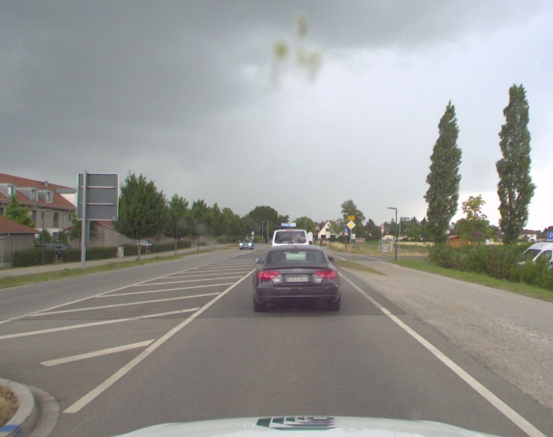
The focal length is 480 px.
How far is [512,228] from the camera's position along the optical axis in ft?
155

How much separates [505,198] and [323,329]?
4507cm

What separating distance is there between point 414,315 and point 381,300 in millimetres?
1934

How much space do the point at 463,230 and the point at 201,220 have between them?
128ft

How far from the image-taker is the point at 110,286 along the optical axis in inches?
621

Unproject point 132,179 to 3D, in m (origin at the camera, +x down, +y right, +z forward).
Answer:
(-3.26, -12.57, 42.15)

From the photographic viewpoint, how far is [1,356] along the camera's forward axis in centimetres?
627

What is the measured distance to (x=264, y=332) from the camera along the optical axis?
7.47 metres

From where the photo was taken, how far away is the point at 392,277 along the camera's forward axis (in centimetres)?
2009

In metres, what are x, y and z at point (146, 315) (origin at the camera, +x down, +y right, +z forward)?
(1.94, -2.60, 9.59)

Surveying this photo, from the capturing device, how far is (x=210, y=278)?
723 inches

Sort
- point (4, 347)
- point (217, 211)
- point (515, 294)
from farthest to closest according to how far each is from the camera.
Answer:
point (217, 211) → point (515, 294) → point (4, 347)

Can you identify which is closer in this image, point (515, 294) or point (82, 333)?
point (82, 333)

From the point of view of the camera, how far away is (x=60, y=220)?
234 ft

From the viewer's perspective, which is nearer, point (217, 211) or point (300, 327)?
point (300, 327)

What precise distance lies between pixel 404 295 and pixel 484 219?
2264 cm

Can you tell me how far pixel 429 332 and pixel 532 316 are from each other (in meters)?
4.14

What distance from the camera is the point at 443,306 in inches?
428

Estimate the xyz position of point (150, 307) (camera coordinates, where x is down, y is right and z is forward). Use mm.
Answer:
(1999, -2849, 10832)

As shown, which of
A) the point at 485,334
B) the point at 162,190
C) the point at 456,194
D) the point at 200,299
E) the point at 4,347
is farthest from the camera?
the point at 456,194

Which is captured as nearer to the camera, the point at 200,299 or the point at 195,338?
the point at 195,338

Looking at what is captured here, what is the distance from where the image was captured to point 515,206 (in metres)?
47.8

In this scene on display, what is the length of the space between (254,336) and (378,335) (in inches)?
74.9
